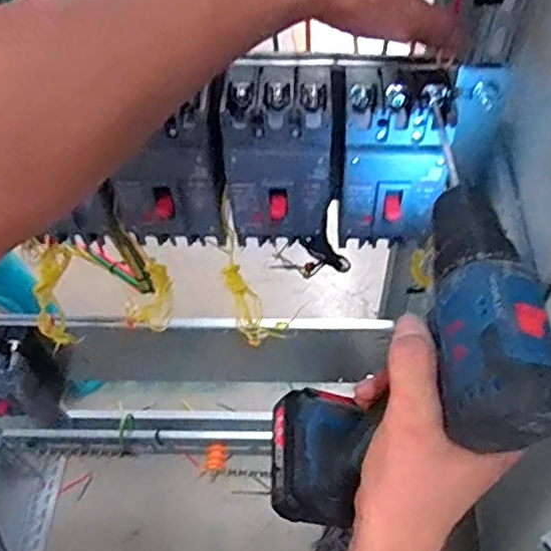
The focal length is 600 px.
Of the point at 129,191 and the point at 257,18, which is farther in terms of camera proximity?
the point at 129,191

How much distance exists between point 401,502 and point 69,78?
24.5 cm

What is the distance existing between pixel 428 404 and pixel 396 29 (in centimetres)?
23.4

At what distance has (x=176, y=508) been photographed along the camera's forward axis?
1.185m

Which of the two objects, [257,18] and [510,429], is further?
[257,18]

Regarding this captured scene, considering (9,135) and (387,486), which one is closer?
(9,135)

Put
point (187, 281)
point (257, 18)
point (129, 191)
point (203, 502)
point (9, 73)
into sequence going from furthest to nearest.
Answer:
point (187, 281)
point (203, 502)
point (129, 191)
point (257, 18)
point (9, 73)

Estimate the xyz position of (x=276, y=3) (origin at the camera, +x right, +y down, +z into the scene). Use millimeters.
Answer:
(2, -140, 329)

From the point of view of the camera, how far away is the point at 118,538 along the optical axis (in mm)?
1164

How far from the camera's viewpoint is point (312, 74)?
441 mm

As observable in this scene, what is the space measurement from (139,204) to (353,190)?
0.163 metres

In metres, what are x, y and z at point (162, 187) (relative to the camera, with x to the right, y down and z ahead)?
(-0.081, -0.062, 0.449)

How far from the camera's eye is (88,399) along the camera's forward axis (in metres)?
1.308

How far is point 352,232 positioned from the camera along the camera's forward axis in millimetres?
485

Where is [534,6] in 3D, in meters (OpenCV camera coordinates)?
(0.175, -0.180, 0.414)

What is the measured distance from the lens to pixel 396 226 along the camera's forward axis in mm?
470

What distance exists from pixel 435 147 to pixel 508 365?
8.04 inches

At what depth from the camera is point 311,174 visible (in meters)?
0.435

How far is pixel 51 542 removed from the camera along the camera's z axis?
3.787ft

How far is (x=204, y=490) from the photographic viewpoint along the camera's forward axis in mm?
1198

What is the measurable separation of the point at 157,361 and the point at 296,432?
97.9cm

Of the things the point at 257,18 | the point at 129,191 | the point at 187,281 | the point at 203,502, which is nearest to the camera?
the point at 257,18

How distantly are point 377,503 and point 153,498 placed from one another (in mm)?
1018
